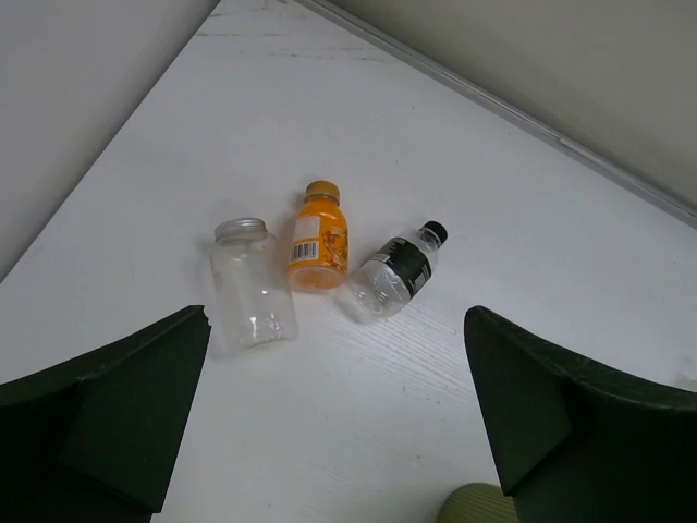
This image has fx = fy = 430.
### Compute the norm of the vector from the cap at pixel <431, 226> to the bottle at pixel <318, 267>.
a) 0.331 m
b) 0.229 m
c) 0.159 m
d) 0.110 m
c) 0.159 m

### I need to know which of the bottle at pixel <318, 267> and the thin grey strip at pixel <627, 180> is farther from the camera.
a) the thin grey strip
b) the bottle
a) the thin grey strip

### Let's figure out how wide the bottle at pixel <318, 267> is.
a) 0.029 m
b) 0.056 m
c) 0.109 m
b) 0.056 m

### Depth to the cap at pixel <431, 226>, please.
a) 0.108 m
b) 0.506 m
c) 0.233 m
b) 0.506 m

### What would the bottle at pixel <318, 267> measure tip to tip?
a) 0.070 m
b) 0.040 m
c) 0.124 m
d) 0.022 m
c) 0.124 m

